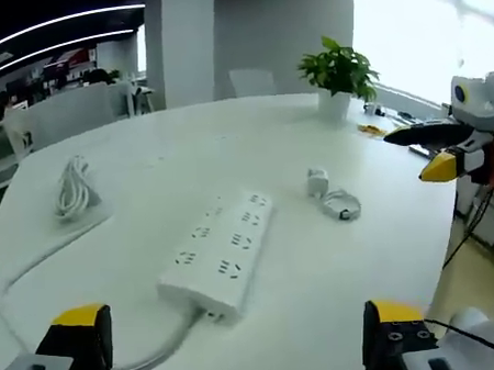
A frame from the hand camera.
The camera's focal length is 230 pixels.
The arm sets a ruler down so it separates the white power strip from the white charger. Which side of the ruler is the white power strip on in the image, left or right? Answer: left
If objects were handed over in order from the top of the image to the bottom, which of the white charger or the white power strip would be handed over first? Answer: the white charger
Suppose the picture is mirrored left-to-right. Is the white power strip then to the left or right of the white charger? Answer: right
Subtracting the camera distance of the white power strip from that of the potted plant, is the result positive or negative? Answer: positive
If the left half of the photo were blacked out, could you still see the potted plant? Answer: yes
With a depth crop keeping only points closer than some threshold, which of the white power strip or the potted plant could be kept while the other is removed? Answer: the white power strip
